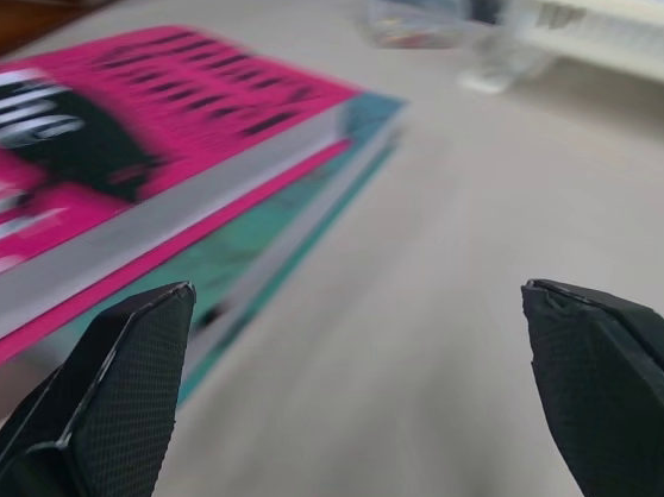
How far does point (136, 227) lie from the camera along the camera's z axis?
16.9 cm

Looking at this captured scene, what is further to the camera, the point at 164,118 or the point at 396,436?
the point at 164,118

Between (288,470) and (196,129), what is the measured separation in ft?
0.467

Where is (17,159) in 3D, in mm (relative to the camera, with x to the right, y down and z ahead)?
(-120, -34, 173)

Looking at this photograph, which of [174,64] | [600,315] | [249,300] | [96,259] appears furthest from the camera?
[174,64]

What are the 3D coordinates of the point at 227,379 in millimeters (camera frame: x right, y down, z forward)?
(-40, 50, 178)

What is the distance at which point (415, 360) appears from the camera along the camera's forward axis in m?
0.192

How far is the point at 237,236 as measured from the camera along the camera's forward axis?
19.3cm

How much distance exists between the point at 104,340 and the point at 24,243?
10.0cm

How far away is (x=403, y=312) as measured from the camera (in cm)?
21.3

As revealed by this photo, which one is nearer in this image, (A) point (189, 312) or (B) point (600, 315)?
(B) point (600, 315)

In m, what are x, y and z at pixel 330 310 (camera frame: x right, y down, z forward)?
(-0.001, 0.028, 0.210)

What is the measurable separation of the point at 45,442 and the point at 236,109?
7.47 inches

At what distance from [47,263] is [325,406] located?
0.107 m

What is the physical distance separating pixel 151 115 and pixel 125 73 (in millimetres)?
52

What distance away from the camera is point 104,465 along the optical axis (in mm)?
60

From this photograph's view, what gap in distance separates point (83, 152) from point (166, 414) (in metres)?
0.139

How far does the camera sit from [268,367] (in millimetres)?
184

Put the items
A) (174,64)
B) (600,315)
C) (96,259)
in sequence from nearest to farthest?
(600,315) → (96,259) → (174,64)

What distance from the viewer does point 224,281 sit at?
0.565 feet

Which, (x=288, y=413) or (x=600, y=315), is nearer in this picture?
(x=600, y=315)

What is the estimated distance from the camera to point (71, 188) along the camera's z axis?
0.540 feet

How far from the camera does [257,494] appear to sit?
0.148 metres
